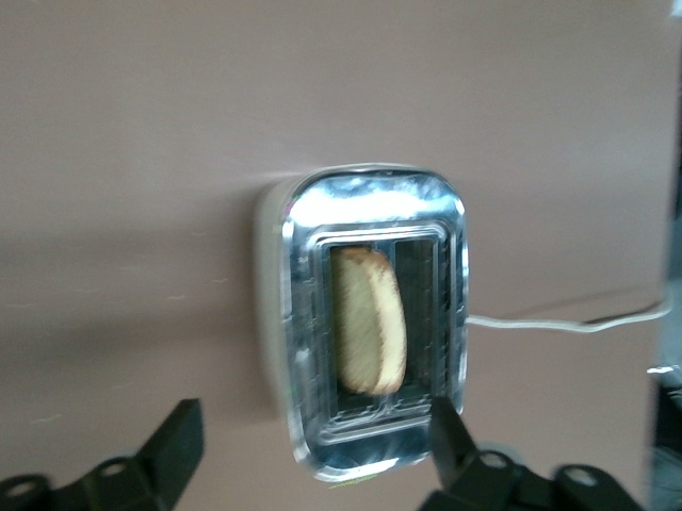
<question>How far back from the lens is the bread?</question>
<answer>Approx. 28.5 cm.</answer>
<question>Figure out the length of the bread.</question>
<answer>Approx. 10.5 cm.</answer>
